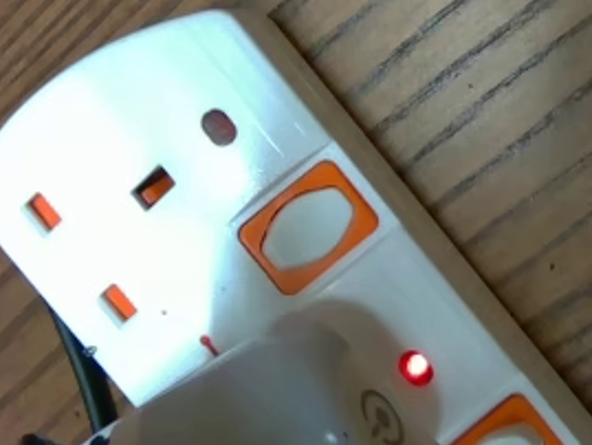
Checking: how far is the socket at pixel column 157, row 153 from my camera right now?
1) 23.8 cm
2) 13.5 cm
-> 2)
Find the real distance, not the image one, between the socket at pixel column 157, row 153 and the red light at pixel column 414, row 368.
1) 1.3 cm
2) 0.6 cm
3) 6.0 cm
4) 2.7 cm
-> 3)
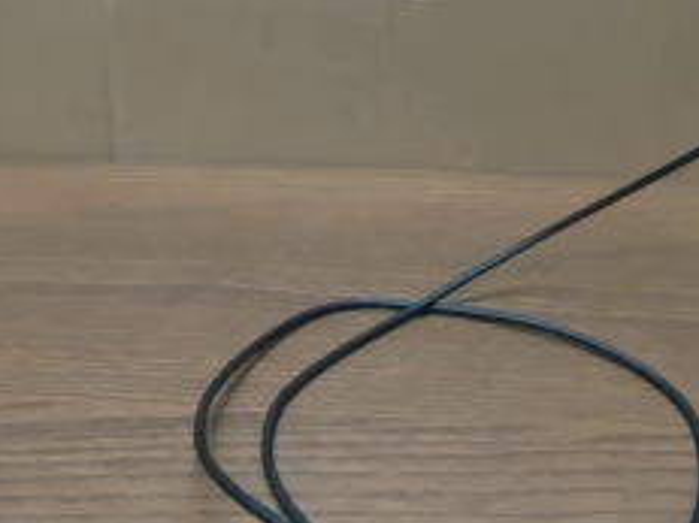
Checking: how far is the point at column 98, row 86 from my camera right now?
1) 528.1 cm
2) 125.3 cm
3) 61.1 cm
4) 257.3 cm
-> 3)
Find the real distance, not the image one, between the point at column 458, row 191 and the point at column 476, row 406.
1) 10.7 cm
2) 5.6 cm
3) 39.4 cm
4) 20.6 cm
-> 4)
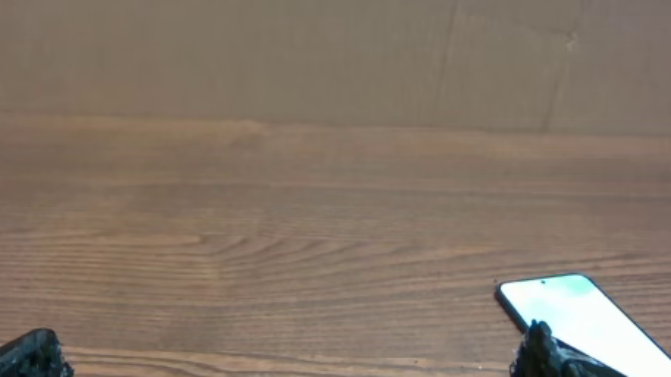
Checking: how far is the brown cardboard wall at pixel column 266, row 11 from my camera right now?
1) 286.5 cm
2) 95.3 cm
3) 55.0 cm
4) 165.3 cm
-> 3)
Find the real distance, not the image one, between the brown cardboard wall at pixel column 266, row 11 and the point at column 363, row 341.
1) 113.5 cm
2) 23.8 cm
3) 40.0 cm
4) 67.4 cm
-> 3)
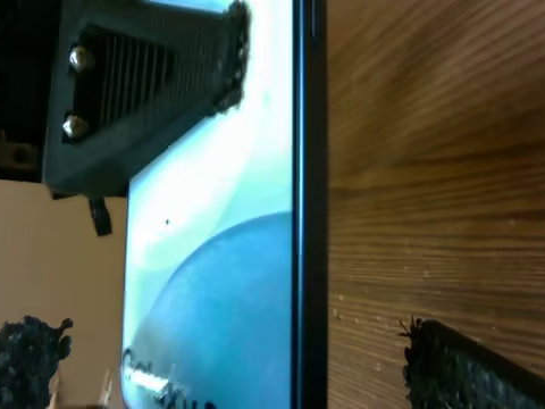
Checking: how far is the light blue screen at pixel column 217, row 250 from my camera right now?
1) 7.8 cm
2) 2.4 cm
3) 4.4 cm
-> 1)
Find the real distance, not the image one, between the light blue screen at pixel column 217, row 250 and the point at column 5, row 366.
1) 1.7 cm
2) 4.9 cm
3) 3.5 cm
4) 2.4 cm
-> 2)
